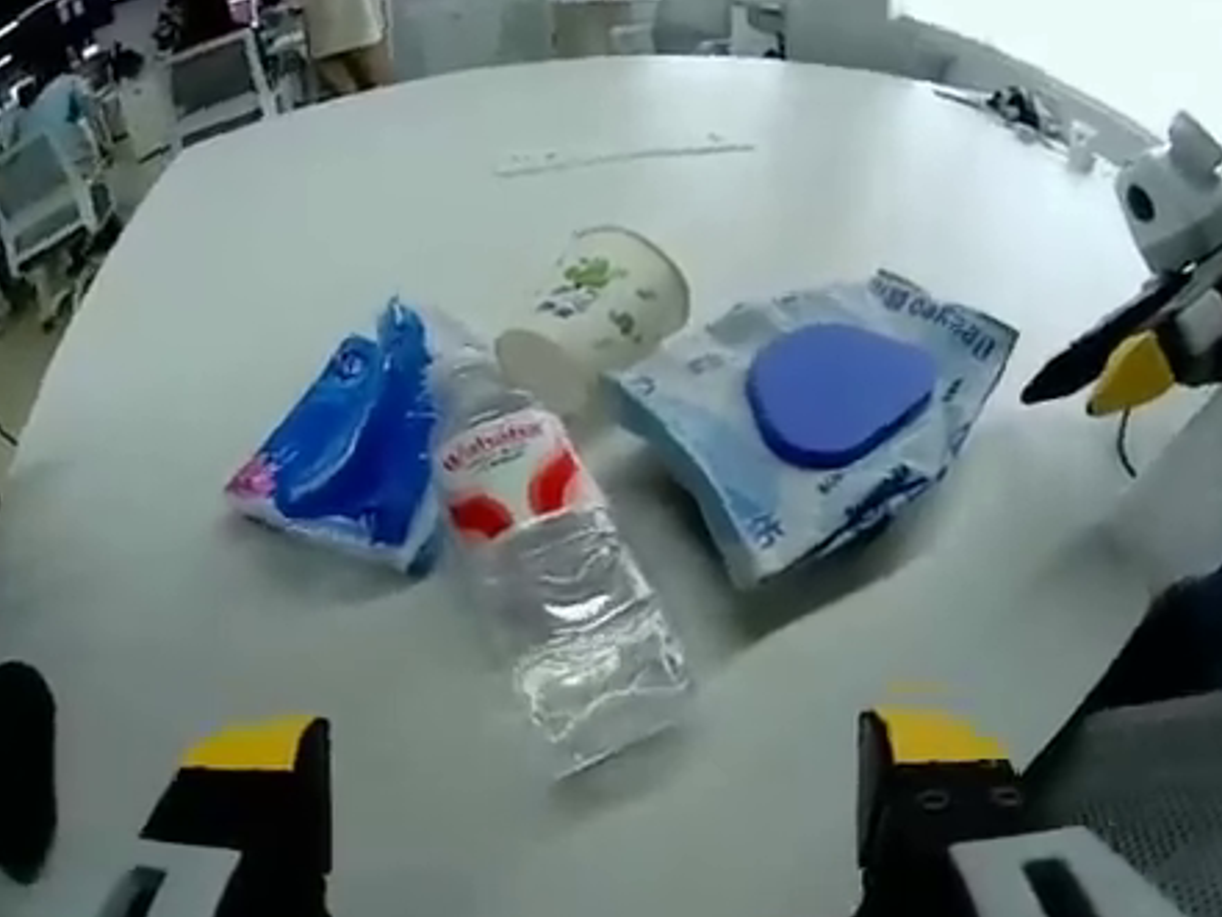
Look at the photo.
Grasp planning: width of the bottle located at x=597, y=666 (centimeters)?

4.9 cm

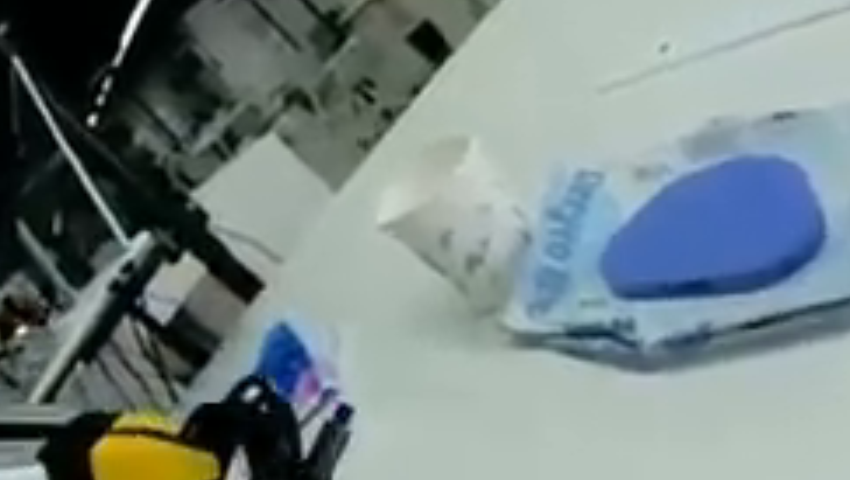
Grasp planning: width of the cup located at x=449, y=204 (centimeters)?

5.9 cm

